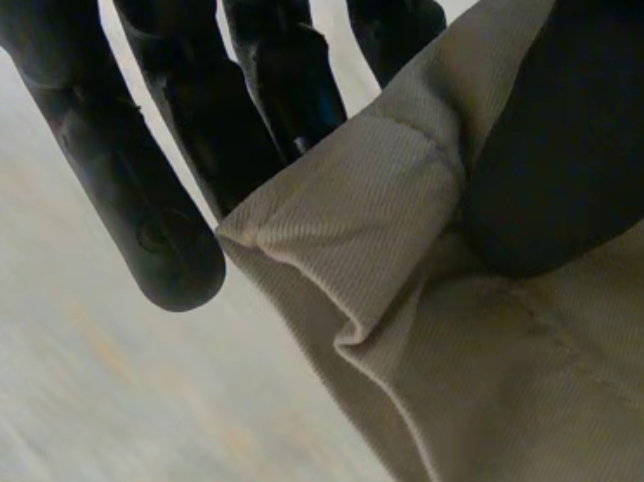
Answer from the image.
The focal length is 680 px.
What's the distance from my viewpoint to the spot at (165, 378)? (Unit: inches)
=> Looks like 26.6 in.
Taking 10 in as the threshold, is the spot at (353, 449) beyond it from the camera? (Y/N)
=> Y
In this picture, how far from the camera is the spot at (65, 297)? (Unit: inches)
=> The camera is 27.9 in from the spot at (65, 297).
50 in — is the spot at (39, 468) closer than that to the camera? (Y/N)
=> Y
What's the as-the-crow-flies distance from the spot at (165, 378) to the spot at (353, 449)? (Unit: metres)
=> Roughly 0.198 m.
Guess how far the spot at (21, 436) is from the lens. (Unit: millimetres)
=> Maybe 675 mm.
